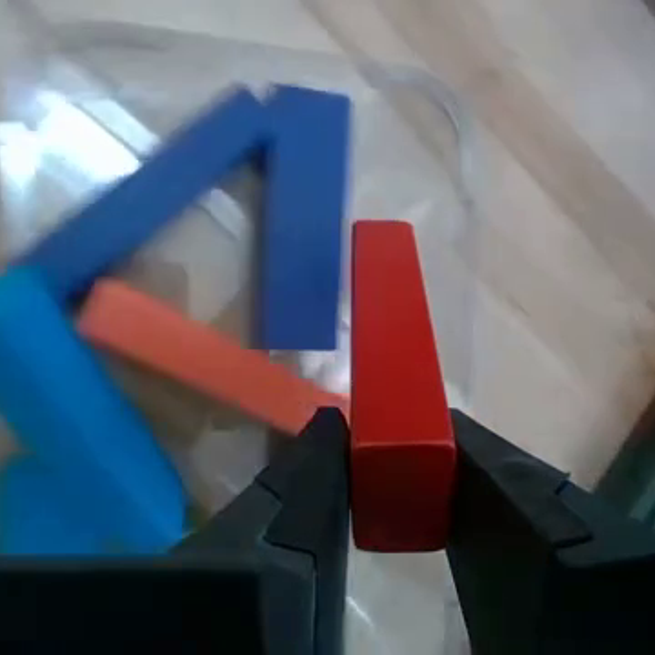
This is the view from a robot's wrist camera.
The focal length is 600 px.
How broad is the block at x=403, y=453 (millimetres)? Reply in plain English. I'd estimate 15 millimetres.
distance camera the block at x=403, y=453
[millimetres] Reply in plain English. 87 millimetres from the camera.
